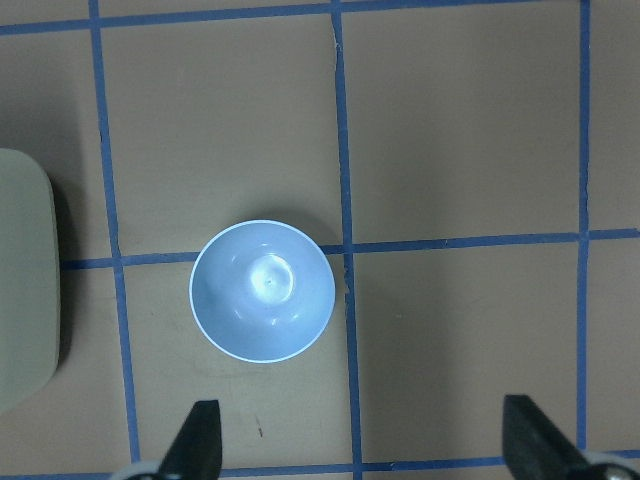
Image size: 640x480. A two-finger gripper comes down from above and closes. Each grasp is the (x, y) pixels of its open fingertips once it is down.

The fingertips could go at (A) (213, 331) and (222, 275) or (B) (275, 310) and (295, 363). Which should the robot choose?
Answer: B

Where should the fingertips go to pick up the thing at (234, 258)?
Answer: [[192, 328], [252, 296]]

